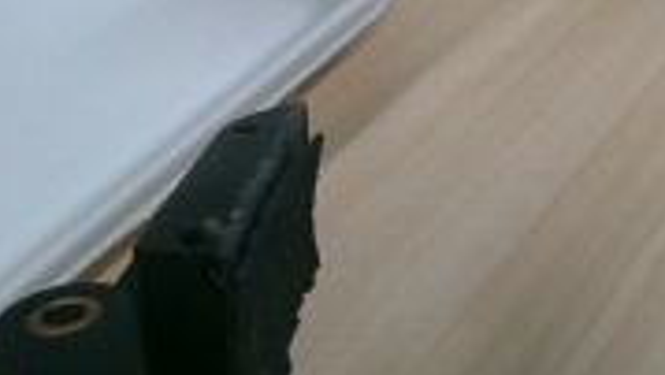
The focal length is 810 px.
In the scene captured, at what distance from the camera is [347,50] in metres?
0.20

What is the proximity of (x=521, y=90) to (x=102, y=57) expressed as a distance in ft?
0.34

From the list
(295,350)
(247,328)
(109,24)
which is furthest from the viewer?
(109,24)

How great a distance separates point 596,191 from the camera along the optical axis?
0.594ft

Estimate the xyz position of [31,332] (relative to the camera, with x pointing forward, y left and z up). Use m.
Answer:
(0.072, 0.024, -0.012)

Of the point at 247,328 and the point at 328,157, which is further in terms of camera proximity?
the point at 328,157

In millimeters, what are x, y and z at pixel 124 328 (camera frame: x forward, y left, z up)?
(71, 17, -11)

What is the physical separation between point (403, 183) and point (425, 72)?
1.23 inches

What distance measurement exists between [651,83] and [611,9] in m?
0.02

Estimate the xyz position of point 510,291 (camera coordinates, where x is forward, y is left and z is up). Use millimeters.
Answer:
(173, -39, -22)

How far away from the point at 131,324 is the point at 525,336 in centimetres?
11.4

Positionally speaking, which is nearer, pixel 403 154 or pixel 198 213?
pixel 198 213

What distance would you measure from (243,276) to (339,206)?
11.0 centimetres

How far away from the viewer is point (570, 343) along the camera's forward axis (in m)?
0.17

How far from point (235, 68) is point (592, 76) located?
89 mm

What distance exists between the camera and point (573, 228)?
17.8 centimetres

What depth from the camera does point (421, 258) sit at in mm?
178

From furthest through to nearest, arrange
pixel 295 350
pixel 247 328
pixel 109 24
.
1. pixel 109 24
2. pixel 295 350
3. pixel 247 328

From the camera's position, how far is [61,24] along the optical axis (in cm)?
21.3

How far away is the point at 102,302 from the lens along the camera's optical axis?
7.4 cm

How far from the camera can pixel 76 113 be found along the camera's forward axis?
0.20 metres

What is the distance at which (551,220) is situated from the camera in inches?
7.04
